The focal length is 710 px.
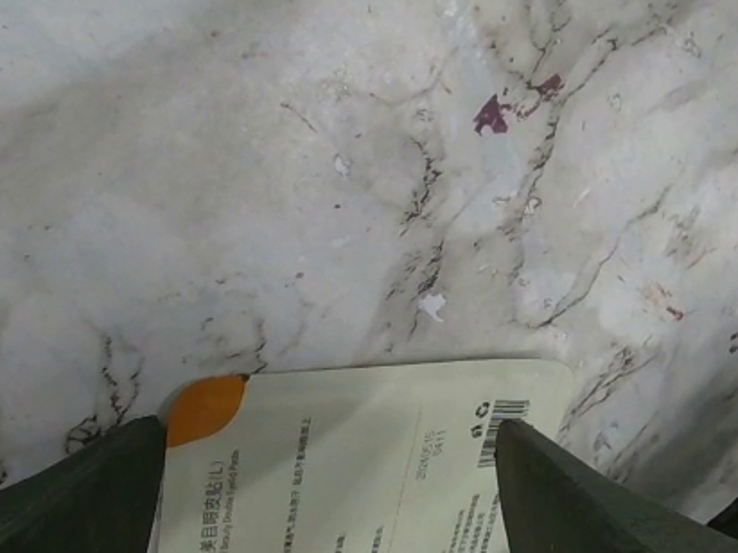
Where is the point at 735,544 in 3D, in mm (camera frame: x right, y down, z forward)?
(43, 32, 80)

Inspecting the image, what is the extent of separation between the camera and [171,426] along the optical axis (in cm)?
15.0

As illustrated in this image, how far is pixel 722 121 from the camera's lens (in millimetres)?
202

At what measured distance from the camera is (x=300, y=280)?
0.507 ft

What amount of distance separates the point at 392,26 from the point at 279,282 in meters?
0.057

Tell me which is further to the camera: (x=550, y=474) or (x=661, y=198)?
(x=661, y=198)

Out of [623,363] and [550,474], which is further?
[623,363]

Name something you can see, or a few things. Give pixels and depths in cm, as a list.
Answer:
- sachet (352, 526): 18.7 cm

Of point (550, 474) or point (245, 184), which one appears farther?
point (245, 184)

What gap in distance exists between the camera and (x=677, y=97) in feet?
0.625

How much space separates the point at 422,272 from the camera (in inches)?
6.68

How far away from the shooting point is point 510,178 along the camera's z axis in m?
0.173

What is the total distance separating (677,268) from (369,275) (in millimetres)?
107

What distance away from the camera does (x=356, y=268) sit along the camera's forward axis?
160mm

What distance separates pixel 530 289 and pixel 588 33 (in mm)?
63

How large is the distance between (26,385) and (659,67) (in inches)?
6.54

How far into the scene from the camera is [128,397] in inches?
5.68

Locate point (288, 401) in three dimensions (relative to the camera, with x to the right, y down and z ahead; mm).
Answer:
(-19, 29, 163)
